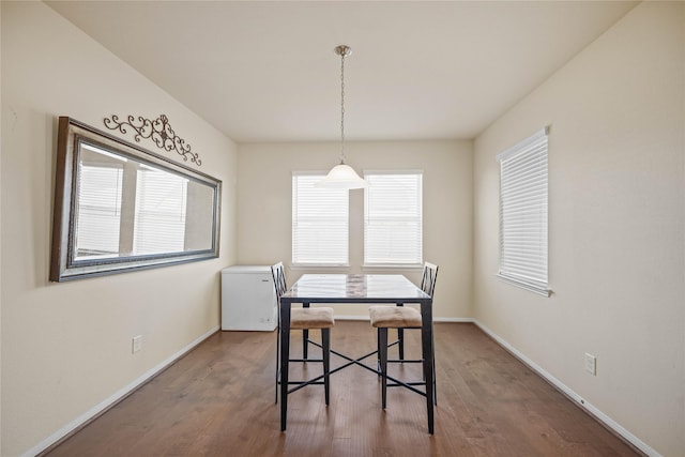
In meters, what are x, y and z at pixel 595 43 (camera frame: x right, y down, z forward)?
(1.76, -1.29, 2.24)

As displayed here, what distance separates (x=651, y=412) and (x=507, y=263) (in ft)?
6.17

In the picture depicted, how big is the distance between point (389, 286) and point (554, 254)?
1427 millimetres

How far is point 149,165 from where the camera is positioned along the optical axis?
9.13 feet

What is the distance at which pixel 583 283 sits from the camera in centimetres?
236

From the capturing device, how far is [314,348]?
3.55 m

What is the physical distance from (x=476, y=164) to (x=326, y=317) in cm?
324

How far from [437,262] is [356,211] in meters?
1.37

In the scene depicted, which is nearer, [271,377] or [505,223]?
[271,377]

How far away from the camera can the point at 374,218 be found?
467 cm

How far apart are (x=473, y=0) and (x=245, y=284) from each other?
366cm

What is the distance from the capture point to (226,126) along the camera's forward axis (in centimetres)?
408

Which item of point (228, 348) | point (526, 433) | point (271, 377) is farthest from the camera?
point (228, 348)

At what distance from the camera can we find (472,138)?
14.9ft

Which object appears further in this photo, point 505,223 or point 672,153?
point 505,223

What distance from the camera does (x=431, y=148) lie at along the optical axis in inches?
182

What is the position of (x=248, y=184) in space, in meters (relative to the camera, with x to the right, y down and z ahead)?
(-1.40, -0.65, 4.80)

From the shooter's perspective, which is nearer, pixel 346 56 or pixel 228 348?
pixel 346 56

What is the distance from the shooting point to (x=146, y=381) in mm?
2758

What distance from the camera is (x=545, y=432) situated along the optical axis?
206cm

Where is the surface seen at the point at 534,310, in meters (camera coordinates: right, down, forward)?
(1.80, 0.77, 3.02)

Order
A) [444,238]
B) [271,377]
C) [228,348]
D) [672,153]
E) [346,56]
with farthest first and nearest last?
1. [444,238]
2. [228,348]
3. [271,377]
4. [346,56]
5. [672,153]

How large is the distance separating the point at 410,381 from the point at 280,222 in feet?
9.40
